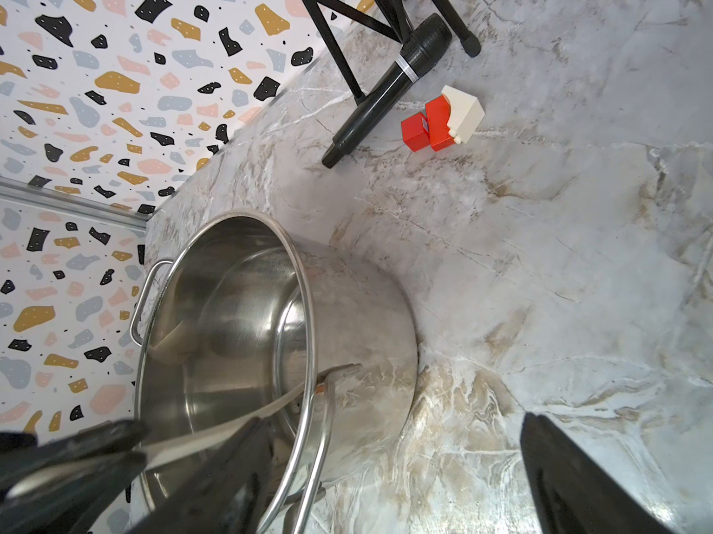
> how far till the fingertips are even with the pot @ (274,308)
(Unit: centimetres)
I'd say 28.8 centimetres.
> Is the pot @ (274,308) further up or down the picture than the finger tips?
In the picture, the pot @ (274,308) appears further up.
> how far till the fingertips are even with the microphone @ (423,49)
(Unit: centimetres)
I'd say 38.7 centimetres.
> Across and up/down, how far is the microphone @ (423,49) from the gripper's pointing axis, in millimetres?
Go 25 millimetres to the right and 126 millimetres up.
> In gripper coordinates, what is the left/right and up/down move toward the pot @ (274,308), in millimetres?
The alignment correction needed for the pot @ (274,308) in the gripper frame is 174 millimetres to the left and 166 millimetres down.
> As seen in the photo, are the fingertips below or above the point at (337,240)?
The fingertips appear below the point at (337,240) in the photo.
